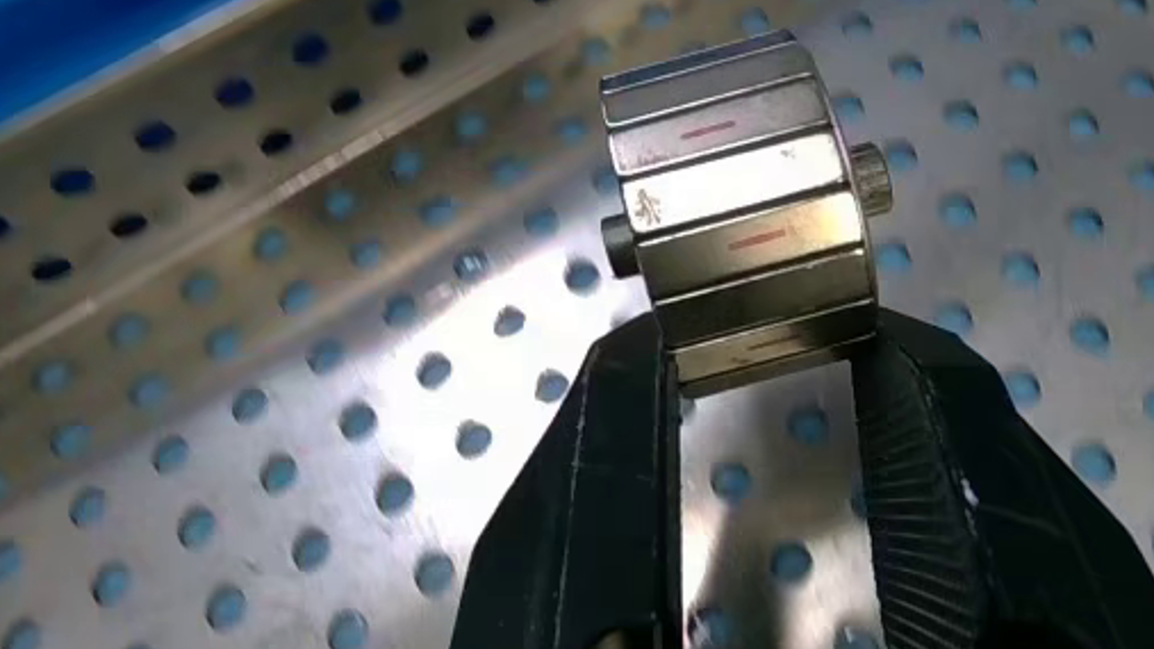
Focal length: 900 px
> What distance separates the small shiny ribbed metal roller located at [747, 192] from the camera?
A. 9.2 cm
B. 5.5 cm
A
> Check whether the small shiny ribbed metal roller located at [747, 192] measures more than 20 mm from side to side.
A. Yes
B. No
A
